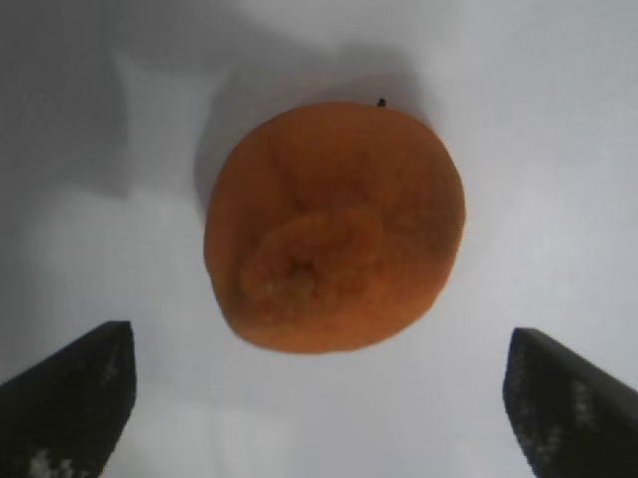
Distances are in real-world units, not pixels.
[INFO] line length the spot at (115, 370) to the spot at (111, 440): 0.6 inches
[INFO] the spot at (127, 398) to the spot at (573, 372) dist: 3.7 inches
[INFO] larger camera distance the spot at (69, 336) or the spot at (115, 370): the spot at (69, 336)
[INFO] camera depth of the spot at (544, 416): 4.1 inches
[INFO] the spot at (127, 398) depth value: 4.6 inches
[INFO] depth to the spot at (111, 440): 4.3 inches
